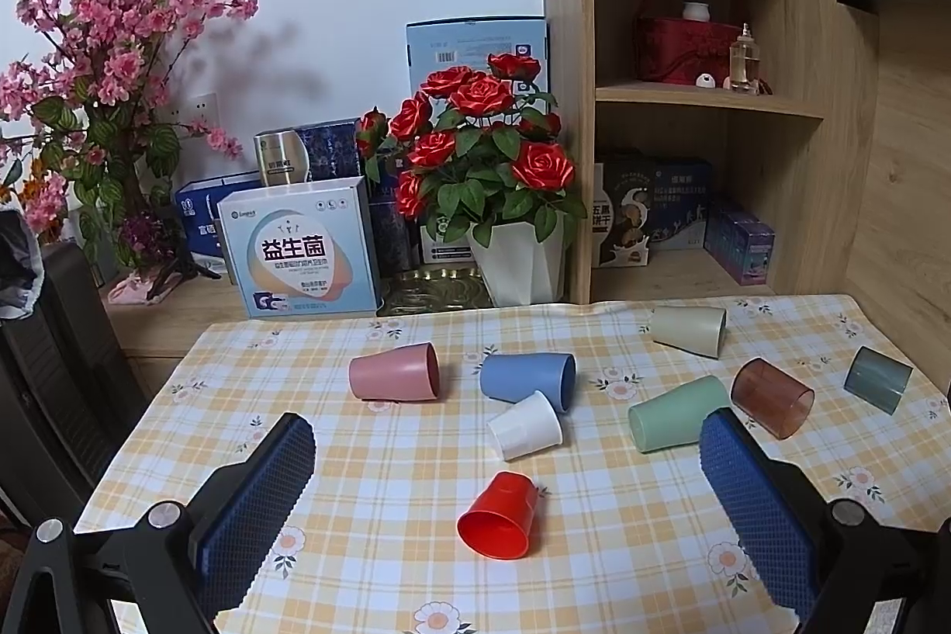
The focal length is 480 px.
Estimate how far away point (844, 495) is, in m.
0.385
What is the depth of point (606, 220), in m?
0.917
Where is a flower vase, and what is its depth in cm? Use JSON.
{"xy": [522, 270], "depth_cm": 73.6}
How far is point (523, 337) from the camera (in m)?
0.704
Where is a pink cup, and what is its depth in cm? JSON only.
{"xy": [397, 375], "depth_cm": 55.4}
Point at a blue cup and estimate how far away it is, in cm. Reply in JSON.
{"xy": [509, 375], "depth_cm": 55.0}
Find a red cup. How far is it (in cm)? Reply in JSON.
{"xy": [496, 526], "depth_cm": 39.9}
